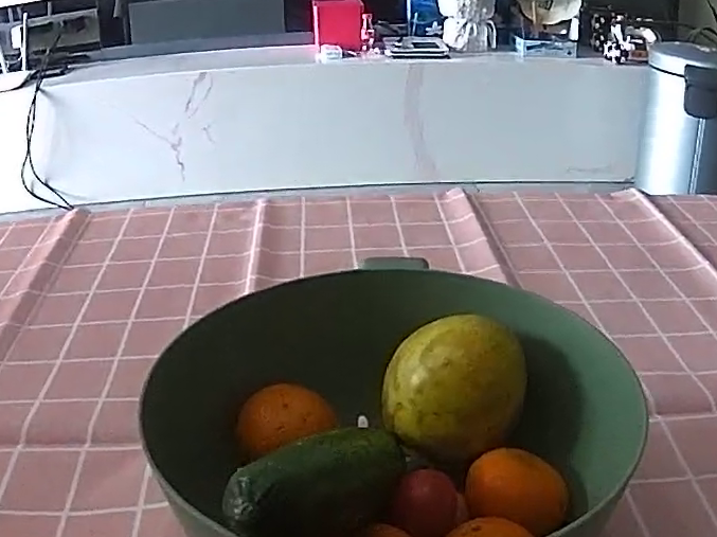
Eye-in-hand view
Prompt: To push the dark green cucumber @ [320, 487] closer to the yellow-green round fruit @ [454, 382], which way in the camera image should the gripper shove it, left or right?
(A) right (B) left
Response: (A)

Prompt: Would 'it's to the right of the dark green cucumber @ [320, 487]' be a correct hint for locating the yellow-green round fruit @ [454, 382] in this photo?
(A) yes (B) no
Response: (A)

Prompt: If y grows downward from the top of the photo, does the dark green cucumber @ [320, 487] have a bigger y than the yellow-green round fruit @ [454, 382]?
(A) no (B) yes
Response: (B)

